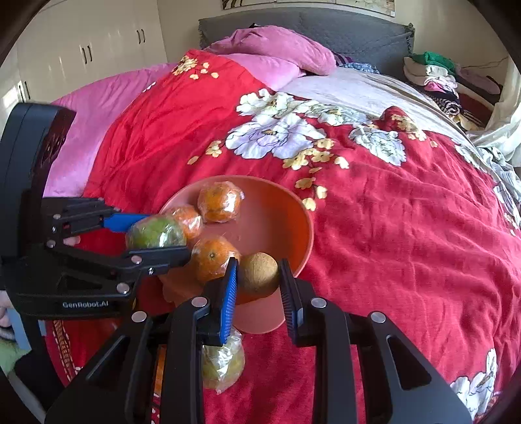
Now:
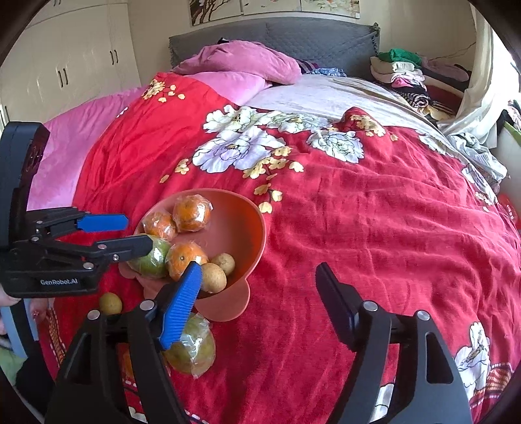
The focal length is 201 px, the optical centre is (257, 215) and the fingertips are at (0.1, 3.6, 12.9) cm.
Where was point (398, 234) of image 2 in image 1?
[441, 250]
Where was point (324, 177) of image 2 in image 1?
[370, 178]
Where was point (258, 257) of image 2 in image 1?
[304, 261]
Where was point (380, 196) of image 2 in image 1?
[424, 206]
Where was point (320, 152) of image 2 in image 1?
[364, 149]
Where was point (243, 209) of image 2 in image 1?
[284, 203]
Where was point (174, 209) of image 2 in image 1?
[199, 196]
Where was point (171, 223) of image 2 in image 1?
[197, 213]
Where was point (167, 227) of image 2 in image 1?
[195, 219]
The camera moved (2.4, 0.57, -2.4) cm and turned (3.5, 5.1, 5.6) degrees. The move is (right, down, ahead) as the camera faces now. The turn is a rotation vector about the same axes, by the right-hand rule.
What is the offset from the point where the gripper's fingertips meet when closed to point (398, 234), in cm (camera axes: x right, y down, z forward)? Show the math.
Same point in image 1: (441, 250)
Lens distortion: too large to triangulate
Depth by eye: about 16.8 cm
Right of the camera: about 14.5 cm
Down from the camera: about 2.0 cm
From the fingertips = (right, down, depth) - fingertips = (14.5, 2.0, 16.8) - (0.1, 3.6, 12.9) = (14.4, -1.6, 3.9) cm
Would closing now pinch that exact spot? no
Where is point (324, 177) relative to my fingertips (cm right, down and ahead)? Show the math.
Same point in image 1: (370, 178)
Lens distortion: too large to triangulate
Depth by eye: about 24.4 cm
Right of the camera: about 8.6 cm
Down from the camera: about -4.8 cm
From the fingertips = (right, down, depth) - fingertips = (8.6, -4.8, 24.4) - (0.1, 3.6, 12.9) = (8.5, -8.4, 11.5) cm
Would closing now pinch that exact spot? no
